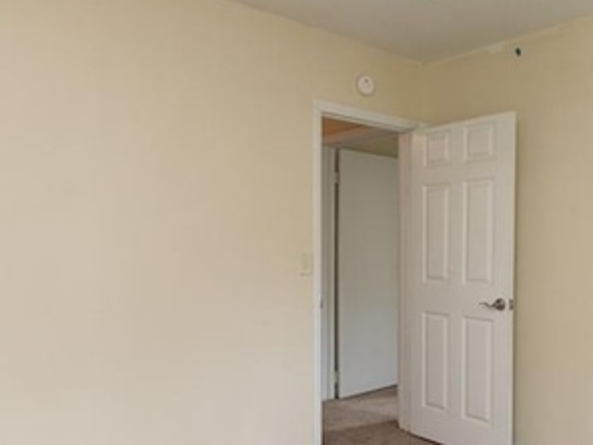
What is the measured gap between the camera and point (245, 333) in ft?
9.59

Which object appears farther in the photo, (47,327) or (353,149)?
(353,149)

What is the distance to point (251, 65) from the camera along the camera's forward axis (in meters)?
3.00

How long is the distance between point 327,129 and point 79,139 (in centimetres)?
219

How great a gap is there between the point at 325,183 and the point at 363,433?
1.96 meters

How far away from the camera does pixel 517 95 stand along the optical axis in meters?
3.19

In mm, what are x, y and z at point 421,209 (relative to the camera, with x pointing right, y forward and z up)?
(800, 3548, 78)

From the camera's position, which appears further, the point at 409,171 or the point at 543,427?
the point at 409,171

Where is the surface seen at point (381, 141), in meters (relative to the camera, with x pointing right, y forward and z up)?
(0.71, 4.62, 0.65)

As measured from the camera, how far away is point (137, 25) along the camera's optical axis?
105 inches

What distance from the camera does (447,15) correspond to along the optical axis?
2.91 metres

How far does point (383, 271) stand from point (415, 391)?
4.81ft

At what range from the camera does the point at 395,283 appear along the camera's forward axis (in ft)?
16.4

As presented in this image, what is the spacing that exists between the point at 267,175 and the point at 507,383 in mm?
1725

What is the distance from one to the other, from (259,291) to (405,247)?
1139mm

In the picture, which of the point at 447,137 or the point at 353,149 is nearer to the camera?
the point at 447,137

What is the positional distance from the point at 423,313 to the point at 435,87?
1.47 m

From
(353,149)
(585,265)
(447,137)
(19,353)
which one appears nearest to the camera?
(19,353)

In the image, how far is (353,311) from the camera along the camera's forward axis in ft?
15.5

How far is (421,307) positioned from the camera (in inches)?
140

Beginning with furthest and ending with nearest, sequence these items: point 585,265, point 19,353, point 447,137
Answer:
point 447,137 → point 585,265 → point 19,353

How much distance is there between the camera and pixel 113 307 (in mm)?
2553

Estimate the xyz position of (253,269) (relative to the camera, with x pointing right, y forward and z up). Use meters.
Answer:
(-0.20, 2.96, -0.24)
